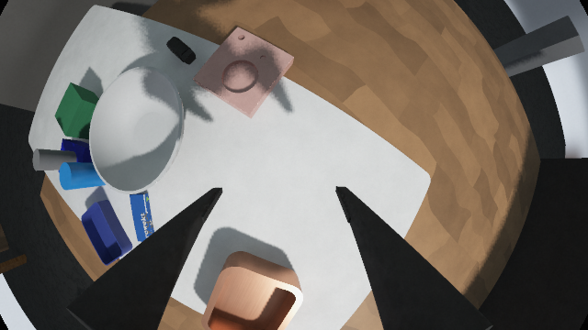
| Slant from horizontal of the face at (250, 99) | 0 deg |
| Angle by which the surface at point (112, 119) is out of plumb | 34 deg |
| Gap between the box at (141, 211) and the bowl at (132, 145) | 0.021m |
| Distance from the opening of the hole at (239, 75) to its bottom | 0.008m |
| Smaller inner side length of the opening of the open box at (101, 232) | 0.053m |
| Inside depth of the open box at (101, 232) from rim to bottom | 0.021m |
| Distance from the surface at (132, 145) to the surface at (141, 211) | 0.079m |
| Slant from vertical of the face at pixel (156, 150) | 88 deg |
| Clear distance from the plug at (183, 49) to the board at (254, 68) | 0.024m |
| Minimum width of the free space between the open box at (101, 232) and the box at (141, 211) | 0.019m |
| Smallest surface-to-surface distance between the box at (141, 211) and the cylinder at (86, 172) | 0.034m |
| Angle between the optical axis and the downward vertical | 6 deg |
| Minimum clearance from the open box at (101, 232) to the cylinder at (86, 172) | 0.022m |
